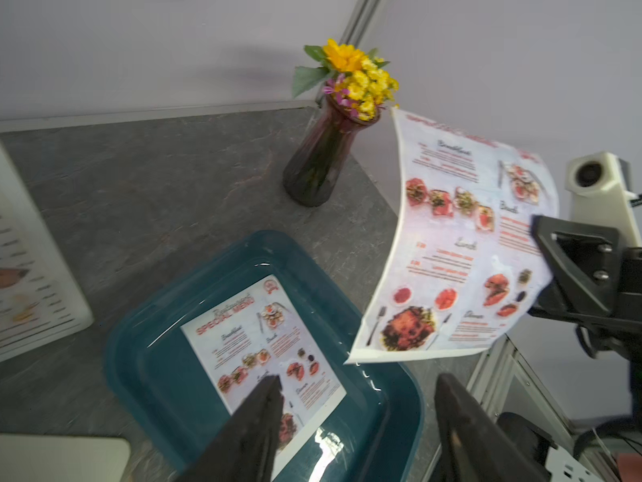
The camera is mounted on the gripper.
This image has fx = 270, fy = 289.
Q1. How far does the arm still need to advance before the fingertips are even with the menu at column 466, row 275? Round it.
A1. I'd say 8 cm.

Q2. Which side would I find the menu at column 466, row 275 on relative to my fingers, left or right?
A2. Right, no doubt.

